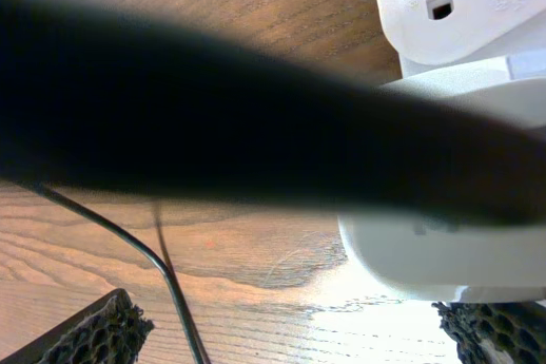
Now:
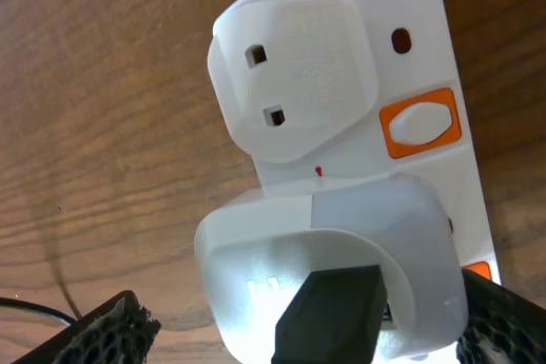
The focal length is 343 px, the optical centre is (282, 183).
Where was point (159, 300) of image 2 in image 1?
[252, 251]
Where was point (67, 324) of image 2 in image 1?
[158, 266]
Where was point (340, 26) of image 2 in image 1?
out of view
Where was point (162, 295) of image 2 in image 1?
[256, 246]
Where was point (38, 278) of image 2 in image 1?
[140, 216]
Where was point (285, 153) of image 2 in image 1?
[447, 51]
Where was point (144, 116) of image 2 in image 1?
[274, 49]
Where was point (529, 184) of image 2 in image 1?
out of view
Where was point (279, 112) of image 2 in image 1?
[446, 5]
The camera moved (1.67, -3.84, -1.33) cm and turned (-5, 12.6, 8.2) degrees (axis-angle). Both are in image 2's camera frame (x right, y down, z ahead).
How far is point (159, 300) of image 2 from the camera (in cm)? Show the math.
Same point in image 1: (252, 251)
Lens distortion: small
Corrected for the turn = (252, 251) rotated by (5, -12.6, -8.2) degrees = (183, 232)
Shift in y = 232 - 300 = -68 px
Pixels from centre = 232 - 183 = 49 px
Depth = (focal length * move down - pixels from centre * move ahead) / shift = (343 * (-3.84) - 49 * (-1.33)) / (-68) = (-1317.12 - (-65.17)) / (-68) = -1251.95 / (-68) = 18.4 cm
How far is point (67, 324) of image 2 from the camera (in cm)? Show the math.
Same point in image 1: (158, 266)
Lens distortion: small
Corrected for the turn = (158, 266) rotated by (5, -12.6, -8.2) degrees = (81, 266)
Shift in y = 266 - 324 = -58 px
Pixels from centre = 266 - 183 = 83 px
Depth = (focal length * move down - pixels from centre * move ahead) / shift = (343 * (-3.84) - 83 * (-1.33)) / (-58) = (-1317.12 - (-110.39)) / (-58) = -1206.73 / (-58) = 20.8 cm
